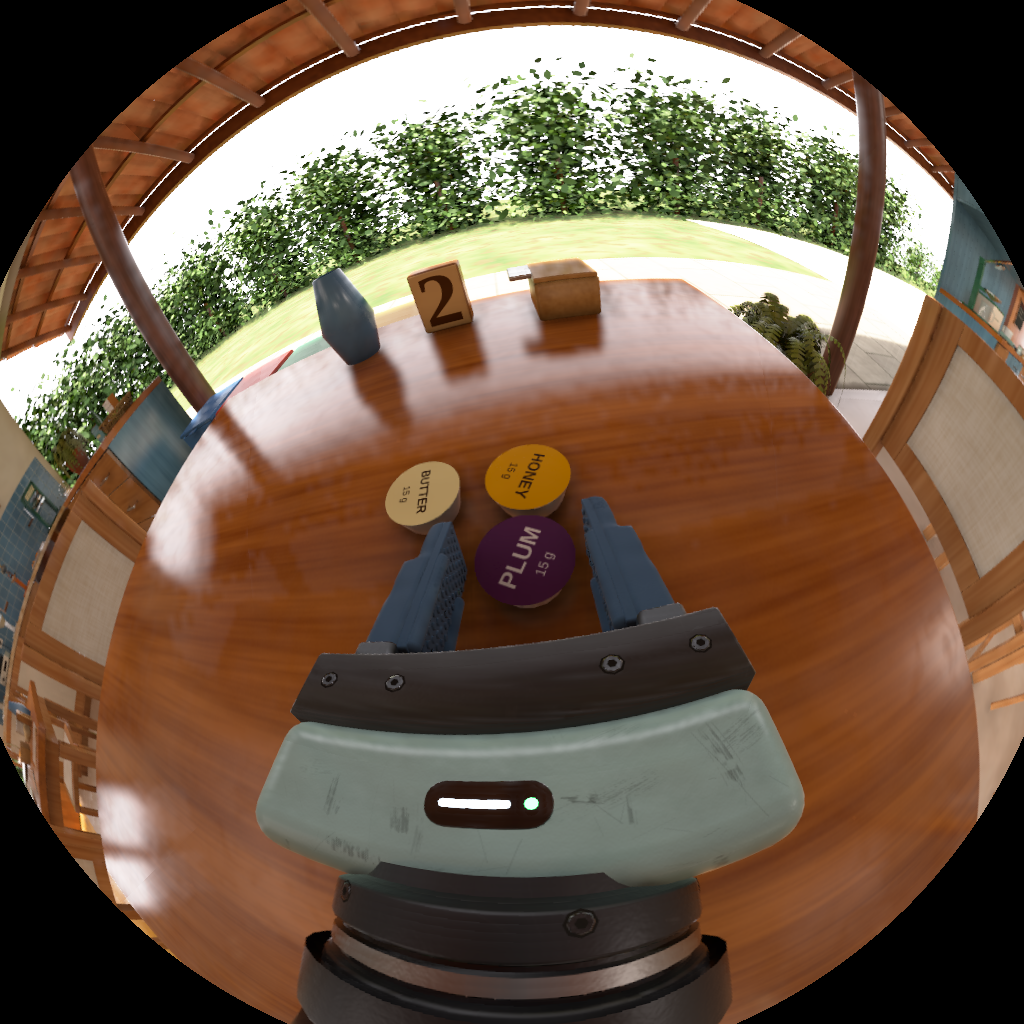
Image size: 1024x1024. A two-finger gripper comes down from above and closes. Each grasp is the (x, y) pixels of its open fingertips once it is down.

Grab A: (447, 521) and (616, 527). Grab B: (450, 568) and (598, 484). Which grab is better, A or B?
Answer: B

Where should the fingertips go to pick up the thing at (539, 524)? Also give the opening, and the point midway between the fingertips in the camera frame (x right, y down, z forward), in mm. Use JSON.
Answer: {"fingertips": [[475, 530], [587, 524]], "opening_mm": 58, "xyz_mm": [9, 8, 170]}

